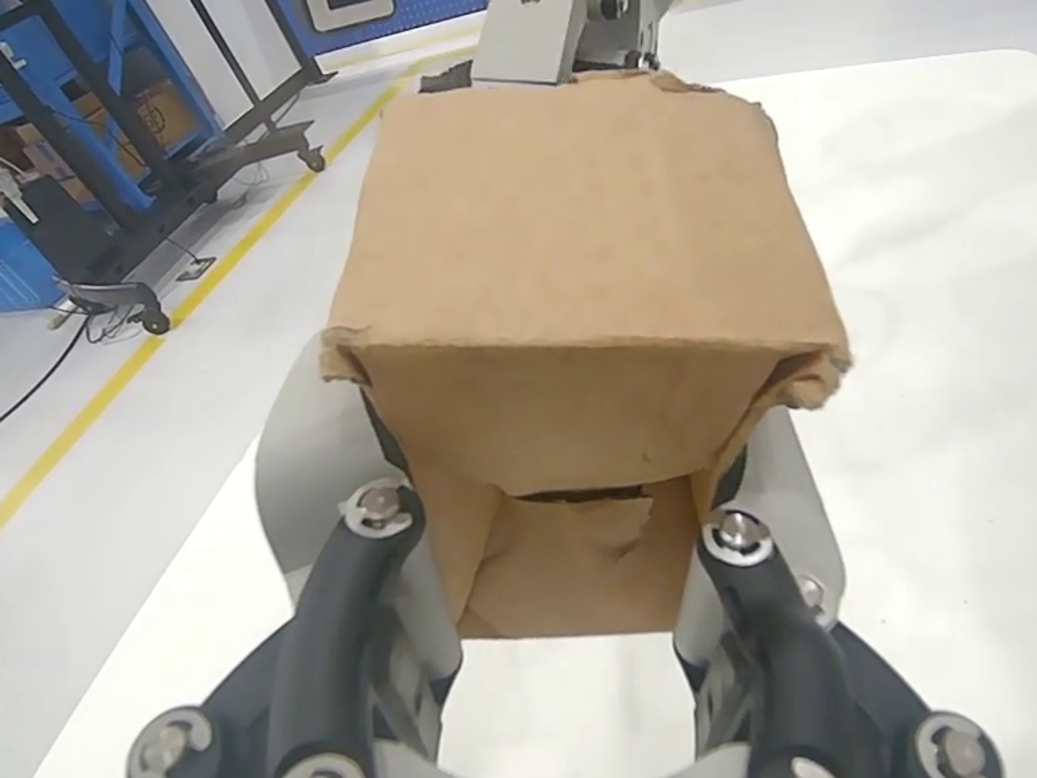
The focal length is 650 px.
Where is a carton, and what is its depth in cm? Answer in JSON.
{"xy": [580, 251], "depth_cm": 8.4}
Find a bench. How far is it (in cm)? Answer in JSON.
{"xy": [1021, 466], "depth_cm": 30.7}
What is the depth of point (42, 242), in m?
1.920
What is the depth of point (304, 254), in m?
2.058
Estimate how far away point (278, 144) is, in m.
2.501
